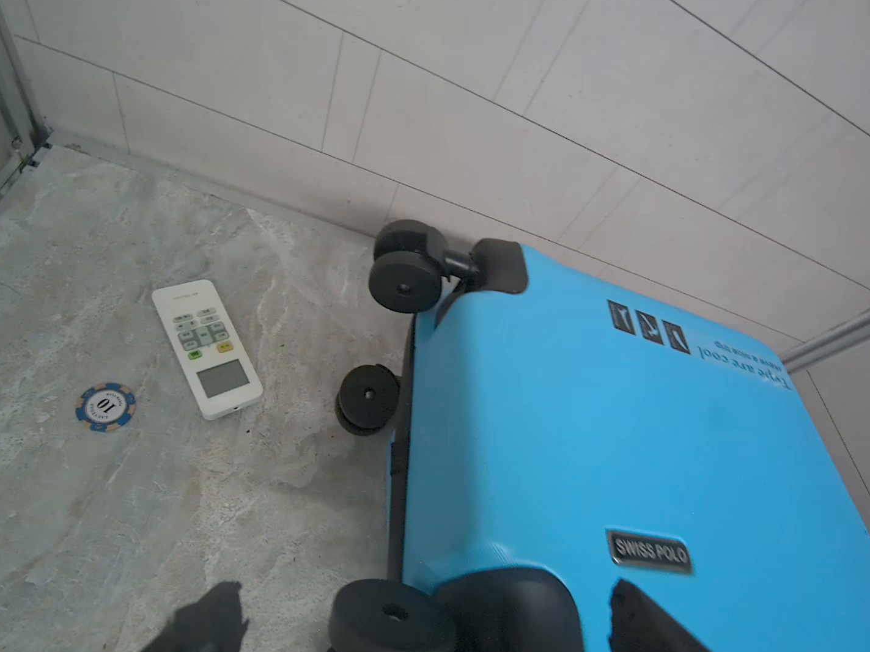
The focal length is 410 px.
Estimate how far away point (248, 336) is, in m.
0.42
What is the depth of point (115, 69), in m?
0.41
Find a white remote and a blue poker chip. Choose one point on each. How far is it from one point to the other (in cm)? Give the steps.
White remote: pixel (197, 324), depth ≈ 38.6 cm
Blue poker chip: pixel (104, 410), depth ≈ 33.8 cm
Difference in the image plane ≈ 8.7 cm
Depth difference = 38.6 − 33.8 = 4.8 cm
Straight-line distance = √(difference in the image plane² + depth difference²) = √(8.7² + 4.8²) = 9.9 cm
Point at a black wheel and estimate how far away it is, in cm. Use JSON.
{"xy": [368, 390], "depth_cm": 39.7}
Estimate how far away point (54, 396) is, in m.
0.33
